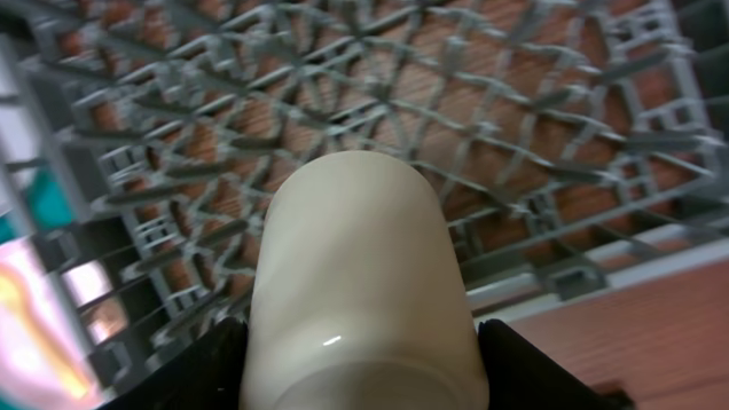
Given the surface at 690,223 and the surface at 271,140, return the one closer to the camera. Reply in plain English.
Out of the surface at 690,223 and the surface at 271,140, closest to the camera is the surface at 690,223.
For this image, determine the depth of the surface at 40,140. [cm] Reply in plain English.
Seen from the camera, the surface at 40,140 lies at a depth of 28.4 centimetres.
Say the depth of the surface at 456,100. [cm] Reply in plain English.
The scene depth at the surface at 456,100 is 28.5 centimetres.
